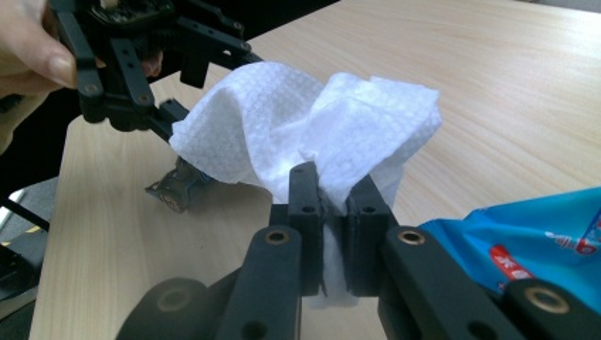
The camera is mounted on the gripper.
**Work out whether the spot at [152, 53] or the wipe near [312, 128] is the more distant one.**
the spot at [152, 53]

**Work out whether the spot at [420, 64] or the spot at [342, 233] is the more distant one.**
the spot at [420, 64]

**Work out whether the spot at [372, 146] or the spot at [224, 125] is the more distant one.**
the spot at [224, 125]

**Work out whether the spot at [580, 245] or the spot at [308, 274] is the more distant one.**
the spot at [580, 245]

